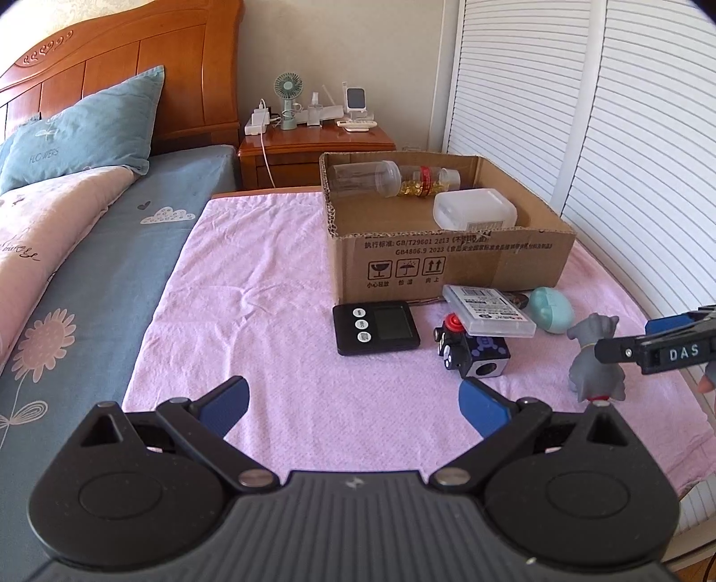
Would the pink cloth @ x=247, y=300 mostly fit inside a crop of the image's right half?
No.
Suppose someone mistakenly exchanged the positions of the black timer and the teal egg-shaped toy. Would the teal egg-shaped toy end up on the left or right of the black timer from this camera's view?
Left.
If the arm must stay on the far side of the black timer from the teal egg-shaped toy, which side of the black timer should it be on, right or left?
Left.
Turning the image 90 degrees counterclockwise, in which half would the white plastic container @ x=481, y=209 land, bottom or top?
Top.
